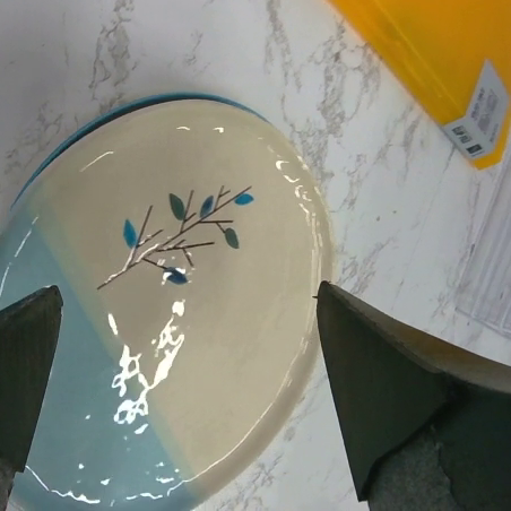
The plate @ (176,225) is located 5.7 centimetres from the end effector's fingertips.
